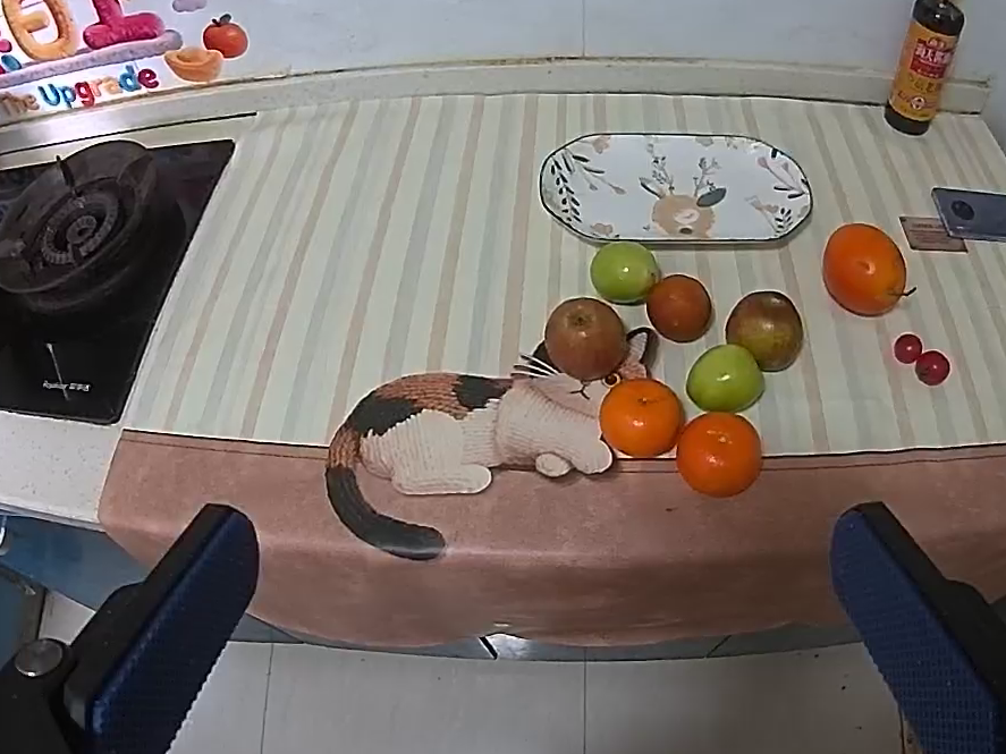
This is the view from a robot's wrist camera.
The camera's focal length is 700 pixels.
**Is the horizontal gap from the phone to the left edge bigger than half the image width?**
yes

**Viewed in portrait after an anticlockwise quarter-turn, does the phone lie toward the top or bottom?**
top

